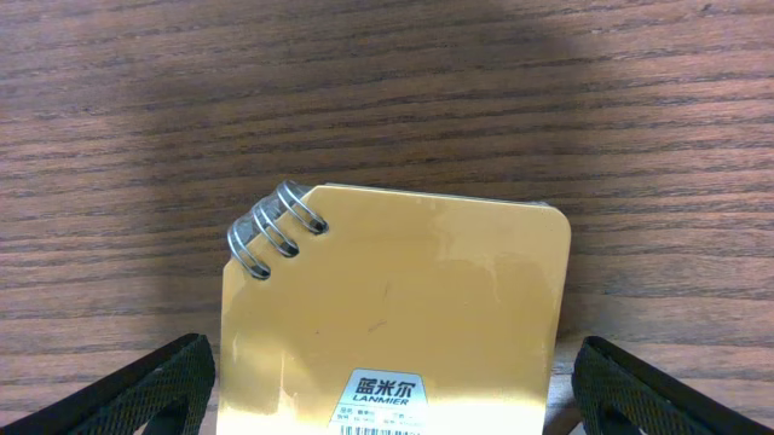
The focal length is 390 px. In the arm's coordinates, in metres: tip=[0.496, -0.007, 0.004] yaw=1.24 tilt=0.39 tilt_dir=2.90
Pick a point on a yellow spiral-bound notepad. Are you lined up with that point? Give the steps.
Yellow spiral-bound notepad: at (393, 285)
Spot straight below the gripper: (386, 356)
Offset right in the picture ≈ 0.002 m
Offset up in the picture ≈ 0.019 m
Picture right, in the arm's axes = (cos(yaw), sin(yaw)) = (cos(1.24), sin(1.24)) = (0.325, 0.946)
Picture up, in the arm's axes = (-sin(yaw), cos(yaw)) = (-0.946, 0.325)
Move = offset right × picture right + offset up × picture up = 0.002 × (0.325, 0.946) + 0.019 × (-0.946, 0.325) = (-0.017, 0.008) m
Goal = tip + move = (0.496, -0.007) + (-0.017, 0.008) = (0.479, 0.001) m
Length of the move = √((-0.017)² + 0.008²) = 0.019 m
Lined up (within 0.02 m)? 0.019 < 0.02, so yes
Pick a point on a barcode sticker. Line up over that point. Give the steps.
Barcode sticker: at (382, 402)
Spot straight below the gripper: (386, 356)
Offset right in the picture ≈ -0.001 m
Offset up in the picture ≈ -0.011 m
Picture right, in the arm's axes = (cos(yaw), sin(yaw)) = (cos(1.24), sin(1.24)) = (0.325, 0.946)
Picture up, in the arm's axes = (-sin(yaw), cos(yaw)) = (-0.946, 0.325)
Move = offset right × picture right + offset up × picture up = -0.001 × (0.325, 0.946) + (-0.011) × (-0.946, 0.325) = (0.010, -0.005) m
Goal = tip + move = (0.496, -0.007) + (0.010, -0.005) = (0.506, -0.012) m
Length of the move = √(0.010² + (-0.005)²) = 0.011 m
Lined up already (within 0.02 m)? 0.011 < 0.02, so yes
